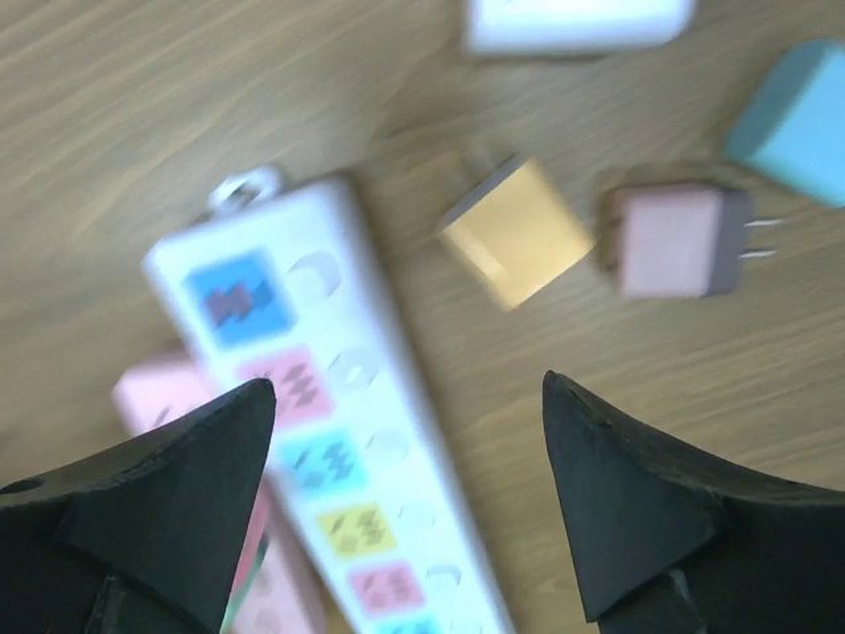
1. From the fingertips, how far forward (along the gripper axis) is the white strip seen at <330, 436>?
2.6 centimeters.
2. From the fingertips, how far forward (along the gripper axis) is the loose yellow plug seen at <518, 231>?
6.7 centimeters.
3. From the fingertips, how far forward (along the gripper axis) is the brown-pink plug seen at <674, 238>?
6.4 centimeters.
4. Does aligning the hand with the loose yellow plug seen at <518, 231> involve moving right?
Yes.
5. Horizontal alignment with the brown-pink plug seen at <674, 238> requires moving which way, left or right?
Right.
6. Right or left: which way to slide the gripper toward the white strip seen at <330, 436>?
Left.
